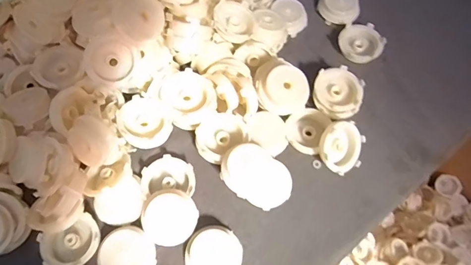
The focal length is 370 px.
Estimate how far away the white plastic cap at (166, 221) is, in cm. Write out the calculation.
Edges: (140, 217), (199, 217)
True size ≈ 5.9 cm
Size in the image = 199 - 140 = 59 px
Depth = focal length × true size / size in the image = 370 × 5.9 / 59 = 37.0 cm
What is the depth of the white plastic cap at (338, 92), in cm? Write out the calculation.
Edges: (341, 65), (340, 119)
True size ≈ 6.3 cm
Size in the image = √((341 - 340)² + (119 - 65)²) = 54 px
Depth = focal length × true size / size in the image = 370 × 6.3 / 54 = 43.2 cm
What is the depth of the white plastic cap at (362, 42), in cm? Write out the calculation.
Edges: (337, 42), (386, 42)
True size ≈ 6.1 cm
Size in the image = 386 - 337 = 49 px
Depth = focal length × true size / size in the image = 370 × 6.1 / 49 = 46.1 cm
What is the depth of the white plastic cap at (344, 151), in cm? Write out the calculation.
Edges: (342, 120), (342, 175)
True size ≈ 5.8 cm
Size in the image = 175 - 120 = 55 px
Depth = focal length × true size / size in the image = 370 × 5.8 / 55 = 39.0 cm
